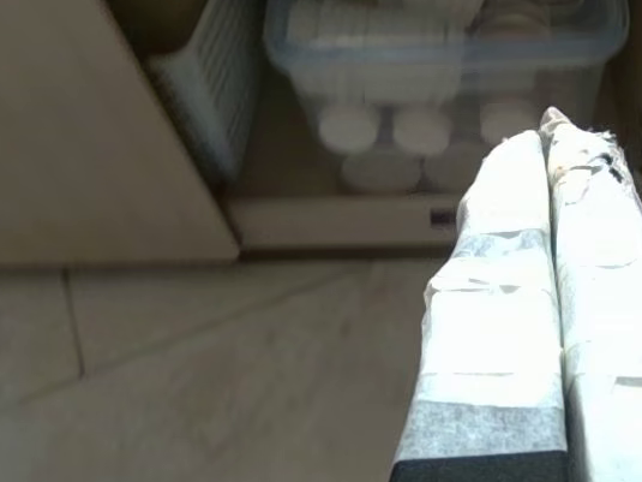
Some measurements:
<question>Depth-wise, which is further back, pixel (180, 375) or pixel (613, 23)?</question>
<answer>pixel (180, 375)</answer>
<question>Depth-wise, which is further back, pixel (228, 474) or pixel (316, 9)?</question>
<answer>pixel (228, 474)</answer>
<question>Is the separation between pixel (298, 405) and the camera under 56 inches?</question>
<answer>yep</answer>
<question>please estimate depth for pixel (293, 326)</question>
<answer>34.2 inches</answer>
<question>What is the depth value of pixel (220, 123)?</question>
<answer>31.1 inches</answer>
<question>Tell me how far it is between pixel (613, 23) and pixel (316, 9).</question>
<answer>10.1 inches</answer>
